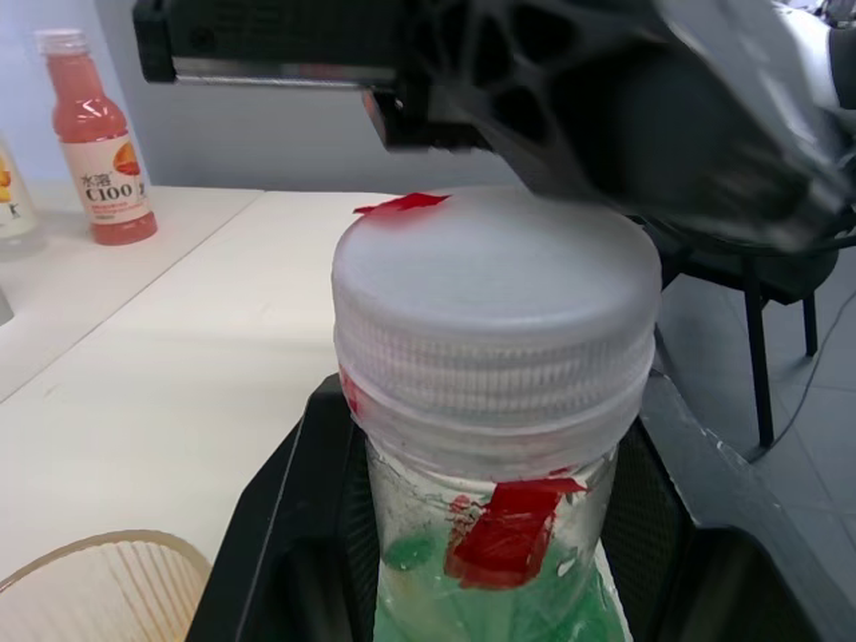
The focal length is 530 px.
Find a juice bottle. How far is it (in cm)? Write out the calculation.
Location: (90, 126)
Endpoints: (63, 145), (126, 122)
Apparent size = sqrt((126 - 63)**2 + (145 - 122)**2) = 67 px
Real size ~ 6.0 cm
Depth = focal length * real size / apparent size = 530 * 6.0 / 67 = 47.5 cm
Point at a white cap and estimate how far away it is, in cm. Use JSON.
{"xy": [55, 40], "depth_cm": 45.9}
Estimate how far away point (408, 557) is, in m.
0.07
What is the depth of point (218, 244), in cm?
53.1
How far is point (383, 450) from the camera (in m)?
0.06
